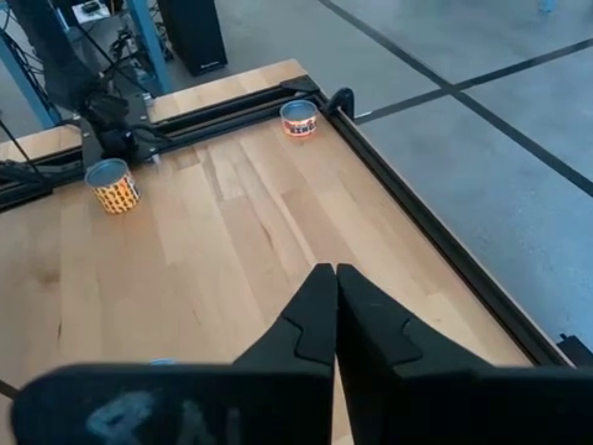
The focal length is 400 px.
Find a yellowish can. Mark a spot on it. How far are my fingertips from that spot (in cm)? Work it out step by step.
Where the fingertips would meet: at (331, 286), depth ≈ 10.9 cm
Yellowish can: at (109, 178), depth ≈ 59.8 cm
Forward = object depth - fingertip depth = 59.8 - 10.9 = 48.9 cm
Right of the fingertips ≈ -28.5 cm
Down from the fingertips ≈ -7.7 cm
Straight-line distance = sqrt(forward^2 + right^2 + down^2) = sqrt(48.9^2 + (-28.5)^2 + (-7.7)^2) = 57.1 cm
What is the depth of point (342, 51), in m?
2.690
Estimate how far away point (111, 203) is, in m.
0.610
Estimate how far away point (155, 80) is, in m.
2.241
